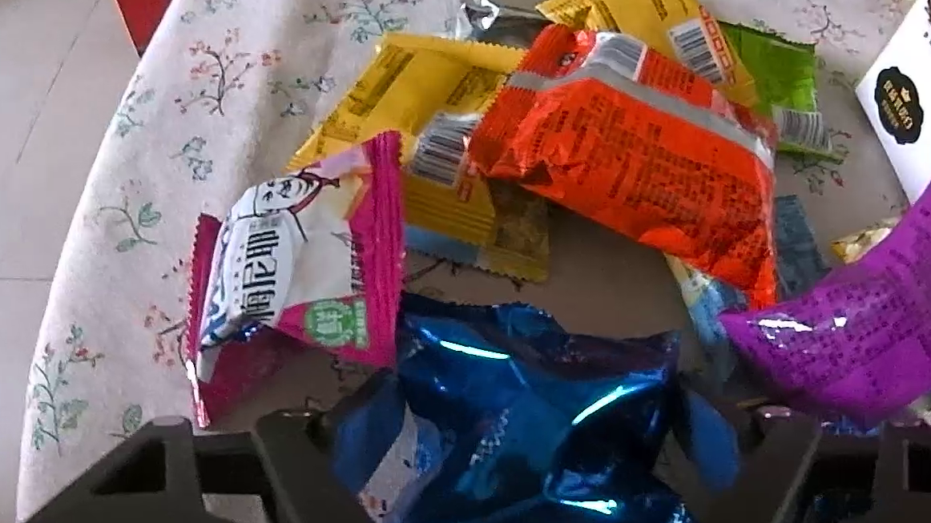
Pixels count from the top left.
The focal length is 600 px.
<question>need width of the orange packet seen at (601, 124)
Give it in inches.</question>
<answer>Roughly 3.7 inches.</answer>
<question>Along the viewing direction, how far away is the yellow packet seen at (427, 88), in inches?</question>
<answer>Estimated at 7.4 inches.</answer>
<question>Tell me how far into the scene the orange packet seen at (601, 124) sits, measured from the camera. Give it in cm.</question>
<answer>It's 17.0 centimeters away.</answer>
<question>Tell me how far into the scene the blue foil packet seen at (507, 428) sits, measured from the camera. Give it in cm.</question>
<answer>The camera is 11.6 centimeters from the blue foil packet seen at (507, 428).</answer>
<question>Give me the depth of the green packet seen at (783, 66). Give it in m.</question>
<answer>0.252 meters or so.</answer>
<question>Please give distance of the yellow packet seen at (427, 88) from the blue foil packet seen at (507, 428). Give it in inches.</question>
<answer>4.6 inches or so.</answer>
